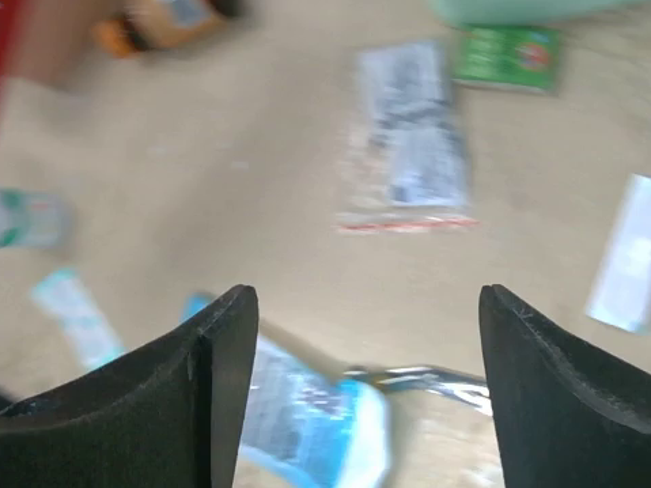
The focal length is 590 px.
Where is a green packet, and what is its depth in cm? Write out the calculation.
Location: (508, 56)
Opposite edges: (459, 52), (557, 61)
Size in the image = √((557 - 459)² + (61 - 52)²) = 98 px
Real size ≈ 5.8 cm
Distance from the camera = focal length · real size / size in the image = 590 · 5.8 / 98 = 34.9 cm
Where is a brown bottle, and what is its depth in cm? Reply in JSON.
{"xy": [181, 8], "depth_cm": 39.0}
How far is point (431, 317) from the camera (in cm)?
37.7
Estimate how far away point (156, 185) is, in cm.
43.9
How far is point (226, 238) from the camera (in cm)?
42.1
